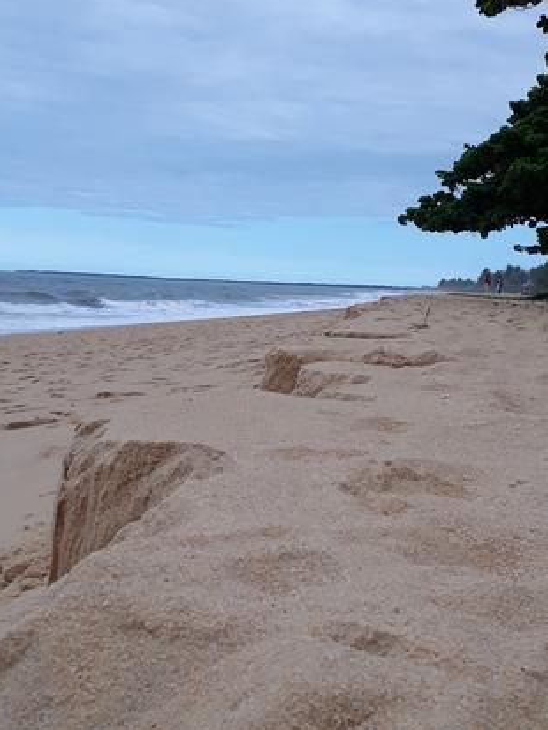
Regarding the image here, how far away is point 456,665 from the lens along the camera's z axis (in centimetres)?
116

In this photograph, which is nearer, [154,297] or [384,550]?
[384,550]

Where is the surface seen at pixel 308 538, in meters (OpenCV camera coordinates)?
(0.06, 0.30, 1.59)

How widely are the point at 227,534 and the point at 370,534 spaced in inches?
10.3

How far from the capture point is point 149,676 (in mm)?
1194

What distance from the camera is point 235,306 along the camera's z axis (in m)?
31.6

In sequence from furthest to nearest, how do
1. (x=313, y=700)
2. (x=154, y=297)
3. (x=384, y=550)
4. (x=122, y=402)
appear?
1. (x=154, y=297)
2. (x=122, y=402)
3. (x=384, y=550)
4. (x=313, y=700)

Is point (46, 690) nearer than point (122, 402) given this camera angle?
Yes

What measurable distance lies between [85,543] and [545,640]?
4.46ft

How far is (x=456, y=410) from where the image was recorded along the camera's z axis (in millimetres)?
2772

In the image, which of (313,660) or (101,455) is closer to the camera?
(313,660)

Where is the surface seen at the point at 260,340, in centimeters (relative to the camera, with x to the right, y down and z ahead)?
(-13, -25, 970)

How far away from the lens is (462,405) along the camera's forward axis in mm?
2879

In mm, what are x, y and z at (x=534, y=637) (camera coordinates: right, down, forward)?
(353, 368, 1249)

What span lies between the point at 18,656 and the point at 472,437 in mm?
1428

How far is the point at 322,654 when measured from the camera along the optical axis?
1139mm

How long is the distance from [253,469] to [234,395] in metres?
0.92

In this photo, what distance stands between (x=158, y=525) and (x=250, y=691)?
0.65 m

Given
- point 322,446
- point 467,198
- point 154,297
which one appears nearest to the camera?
point 322,446

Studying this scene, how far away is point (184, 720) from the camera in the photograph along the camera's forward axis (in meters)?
1.09

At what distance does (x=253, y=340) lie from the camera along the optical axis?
9939 millimetres

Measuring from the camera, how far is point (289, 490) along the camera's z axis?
1858 mm

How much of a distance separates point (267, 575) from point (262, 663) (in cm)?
30
